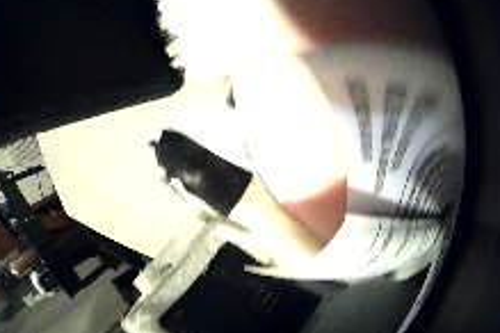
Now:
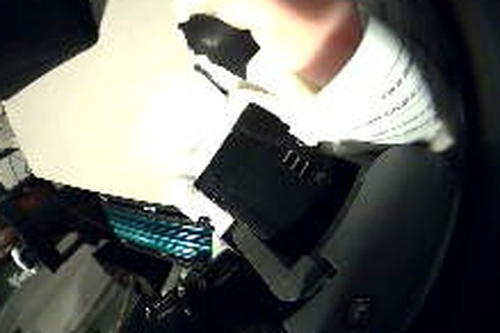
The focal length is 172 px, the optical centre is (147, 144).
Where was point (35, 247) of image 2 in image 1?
[54, 271]
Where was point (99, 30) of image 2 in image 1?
[178, 72]
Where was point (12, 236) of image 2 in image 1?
[33, 258]
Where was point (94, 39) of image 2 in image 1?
[172, 86]
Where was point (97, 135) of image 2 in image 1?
[156, 203]
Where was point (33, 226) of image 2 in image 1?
[55, 253]
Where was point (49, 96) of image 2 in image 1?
[93, 143]
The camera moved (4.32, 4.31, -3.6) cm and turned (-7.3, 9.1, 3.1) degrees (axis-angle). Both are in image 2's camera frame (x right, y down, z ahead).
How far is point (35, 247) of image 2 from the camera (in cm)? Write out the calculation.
Same point in image 1: (54, 271)
Lens distortion: too large to triangulate
Estimated depth ≈ 60.7 cm
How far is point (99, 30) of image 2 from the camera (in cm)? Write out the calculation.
Same point in image 1: (178, 72)
Lens distortion: too large to triangulate
Estimated depth ≈ 13.2 cm
